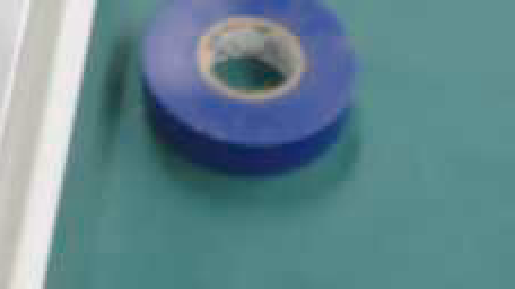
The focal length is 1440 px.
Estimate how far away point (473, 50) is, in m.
0.53
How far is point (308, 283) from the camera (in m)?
0.47
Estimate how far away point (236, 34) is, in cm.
50.9
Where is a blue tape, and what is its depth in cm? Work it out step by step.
Location: (258, 132)
Edges: (145, 75), (353, 75)
Apparent size = 353 - 145 = 208 px
Real size ≈ 7.2 cm
Distance = focal length · real size / apparent size = 1440 · 7.2 / 208 = 49.8 cm
